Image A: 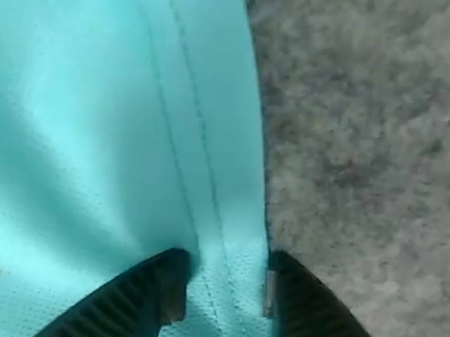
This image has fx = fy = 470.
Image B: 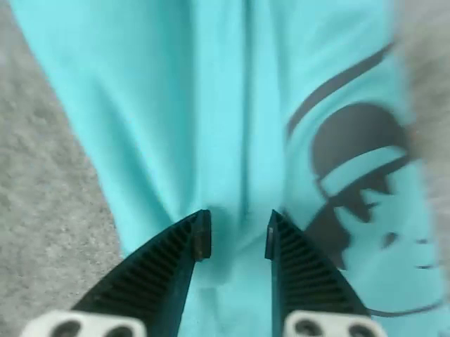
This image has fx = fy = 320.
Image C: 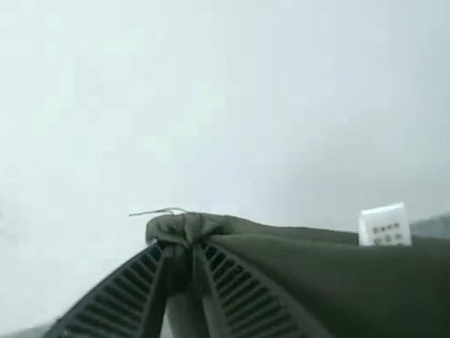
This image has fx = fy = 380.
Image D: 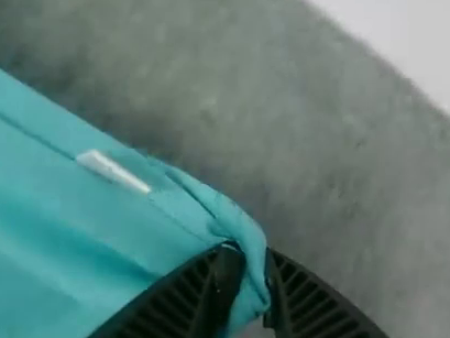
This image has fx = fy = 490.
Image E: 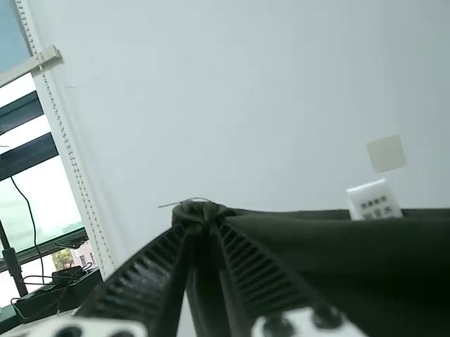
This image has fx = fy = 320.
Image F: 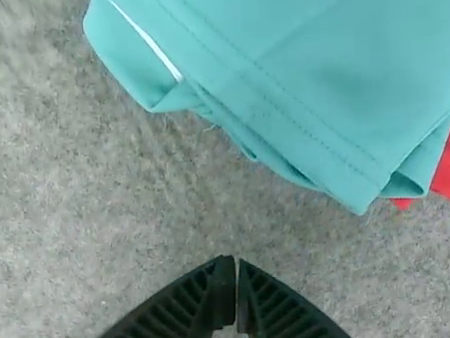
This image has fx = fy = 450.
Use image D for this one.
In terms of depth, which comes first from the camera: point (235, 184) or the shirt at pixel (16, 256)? shirt at pixel (16, 256)
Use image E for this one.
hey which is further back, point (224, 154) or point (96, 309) point (224, 154)
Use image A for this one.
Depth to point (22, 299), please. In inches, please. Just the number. 5
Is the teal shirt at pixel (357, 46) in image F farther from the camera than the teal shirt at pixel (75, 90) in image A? Yes.
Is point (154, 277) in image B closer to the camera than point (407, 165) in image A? Yes.
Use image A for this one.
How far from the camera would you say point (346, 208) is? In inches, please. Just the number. 5
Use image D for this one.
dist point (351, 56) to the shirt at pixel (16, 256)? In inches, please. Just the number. 7
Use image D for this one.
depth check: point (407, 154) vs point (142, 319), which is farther point (407, 154)
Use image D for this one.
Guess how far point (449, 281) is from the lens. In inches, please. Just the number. 10
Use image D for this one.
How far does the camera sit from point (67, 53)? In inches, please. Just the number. 8
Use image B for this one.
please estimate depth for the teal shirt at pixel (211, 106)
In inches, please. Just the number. 5
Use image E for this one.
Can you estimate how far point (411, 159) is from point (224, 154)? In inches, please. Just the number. 14
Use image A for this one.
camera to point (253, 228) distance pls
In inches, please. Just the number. 5
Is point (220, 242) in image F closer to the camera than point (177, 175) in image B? No.
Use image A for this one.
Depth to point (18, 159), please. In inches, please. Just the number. 5
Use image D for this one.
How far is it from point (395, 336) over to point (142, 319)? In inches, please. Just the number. 7
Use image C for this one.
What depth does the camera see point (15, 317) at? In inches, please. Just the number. 24
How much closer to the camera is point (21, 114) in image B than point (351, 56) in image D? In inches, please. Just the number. 5
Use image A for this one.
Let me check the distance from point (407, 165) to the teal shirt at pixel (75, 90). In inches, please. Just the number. 3
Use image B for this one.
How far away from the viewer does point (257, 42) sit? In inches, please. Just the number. 4
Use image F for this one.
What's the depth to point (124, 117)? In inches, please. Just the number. 9
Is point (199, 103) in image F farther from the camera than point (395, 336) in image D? No.
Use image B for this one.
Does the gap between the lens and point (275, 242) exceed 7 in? No.
